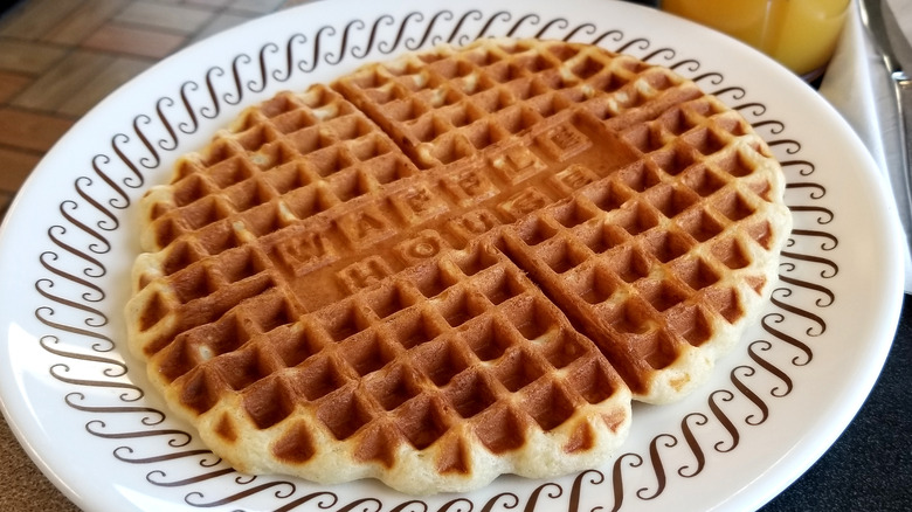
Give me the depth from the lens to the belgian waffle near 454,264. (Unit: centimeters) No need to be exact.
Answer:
34 cm
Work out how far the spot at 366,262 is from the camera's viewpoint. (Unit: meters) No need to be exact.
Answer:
0.34 m
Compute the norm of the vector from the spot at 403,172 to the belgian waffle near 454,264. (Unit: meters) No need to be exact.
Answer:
0.04 m
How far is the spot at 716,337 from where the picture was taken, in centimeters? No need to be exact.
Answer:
32 cm
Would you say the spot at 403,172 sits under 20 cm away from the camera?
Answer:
no
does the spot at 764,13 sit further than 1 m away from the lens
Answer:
no
